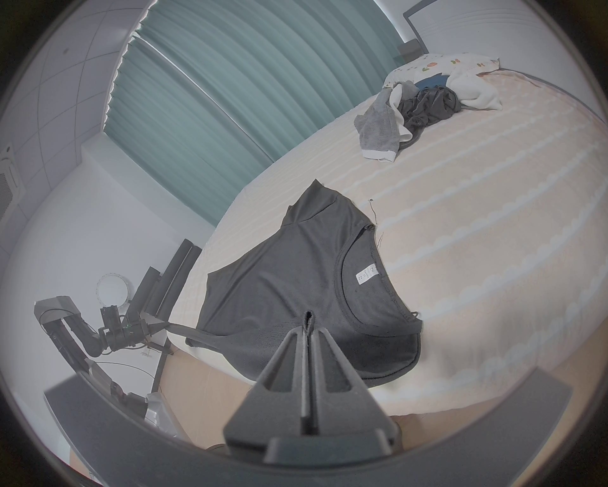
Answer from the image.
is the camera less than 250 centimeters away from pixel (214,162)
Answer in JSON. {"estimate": true}
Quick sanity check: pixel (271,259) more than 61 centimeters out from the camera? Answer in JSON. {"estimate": false}
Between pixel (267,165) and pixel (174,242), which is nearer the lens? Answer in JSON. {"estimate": "pixel (267,165)"}
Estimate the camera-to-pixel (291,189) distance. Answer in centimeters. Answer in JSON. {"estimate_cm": 62.7}
